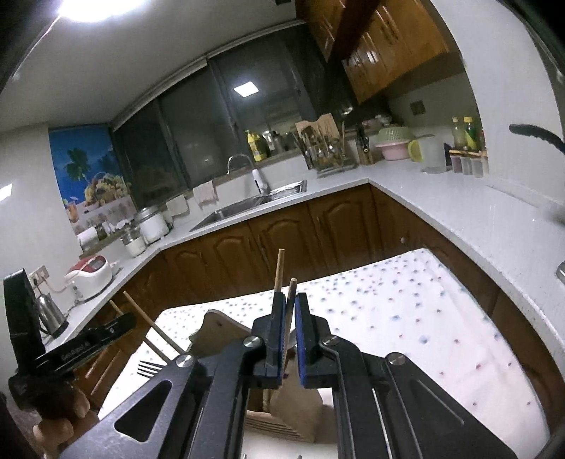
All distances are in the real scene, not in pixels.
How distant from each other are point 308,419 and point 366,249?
1.146 m

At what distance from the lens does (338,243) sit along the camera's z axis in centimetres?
121.8

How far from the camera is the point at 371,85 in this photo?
100.4 cm

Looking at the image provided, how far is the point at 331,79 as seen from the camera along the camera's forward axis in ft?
4.598

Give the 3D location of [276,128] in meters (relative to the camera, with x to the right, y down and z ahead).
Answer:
(-0.087, -0.931, 1.607)

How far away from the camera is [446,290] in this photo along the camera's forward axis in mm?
303

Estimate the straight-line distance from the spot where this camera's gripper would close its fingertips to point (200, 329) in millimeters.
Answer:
138

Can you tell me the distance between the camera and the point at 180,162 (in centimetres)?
179.1

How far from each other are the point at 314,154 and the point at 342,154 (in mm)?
188

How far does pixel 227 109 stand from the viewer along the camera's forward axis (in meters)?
1.570

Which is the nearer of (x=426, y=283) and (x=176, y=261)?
(x=426, y=283)

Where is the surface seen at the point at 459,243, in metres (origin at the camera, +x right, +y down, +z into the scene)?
(0.352, 0.002, 0.342)

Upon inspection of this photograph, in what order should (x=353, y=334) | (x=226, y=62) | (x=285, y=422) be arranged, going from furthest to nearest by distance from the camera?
1. (x=226, y=62)
2. (x=353, y=334)
3. (x=285, y=422)

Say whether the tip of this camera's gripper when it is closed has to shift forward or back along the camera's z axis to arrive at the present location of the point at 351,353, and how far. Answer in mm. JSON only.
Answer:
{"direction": "back", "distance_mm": 61}

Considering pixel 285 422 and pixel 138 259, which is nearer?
pixel 285 422

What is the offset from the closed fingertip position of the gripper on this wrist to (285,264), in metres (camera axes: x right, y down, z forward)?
(-0.012, 0.097, 1.172)

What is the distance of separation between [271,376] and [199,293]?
156.7 cm

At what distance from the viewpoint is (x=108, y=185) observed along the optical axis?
1554 millimetres

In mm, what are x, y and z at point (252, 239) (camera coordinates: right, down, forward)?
(-200, -14, 1251)

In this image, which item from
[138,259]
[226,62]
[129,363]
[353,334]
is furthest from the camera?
[226,62]

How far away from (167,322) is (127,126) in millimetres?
2294

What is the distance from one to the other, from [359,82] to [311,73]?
0.486m

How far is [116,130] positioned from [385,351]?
279.8 centimetres

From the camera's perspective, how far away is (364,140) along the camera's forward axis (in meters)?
1.266

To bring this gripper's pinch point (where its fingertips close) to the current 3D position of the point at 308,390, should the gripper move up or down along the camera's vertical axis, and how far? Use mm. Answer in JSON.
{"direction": "down", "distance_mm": 116}

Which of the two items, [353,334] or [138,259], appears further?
[138,259]

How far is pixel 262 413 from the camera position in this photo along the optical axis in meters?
0.144
